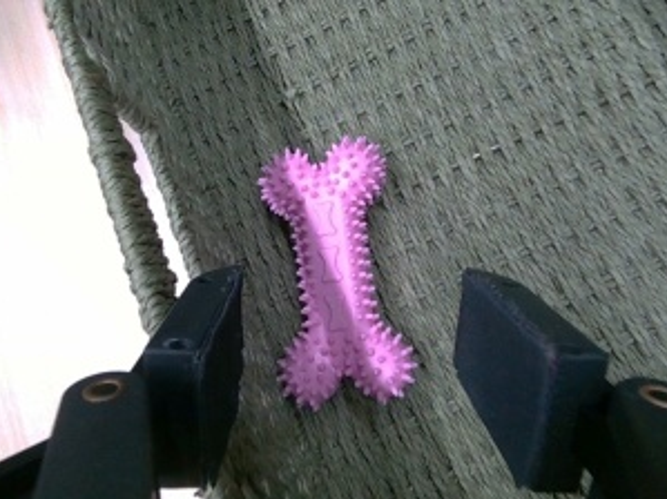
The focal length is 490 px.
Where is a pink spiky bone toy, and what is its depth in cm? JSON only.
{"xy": [322, 194], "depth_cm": 21.5}
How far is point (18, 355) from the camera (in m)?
0.265
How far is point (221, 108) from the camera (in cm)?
26.2
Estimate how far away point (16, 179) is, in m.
0.286
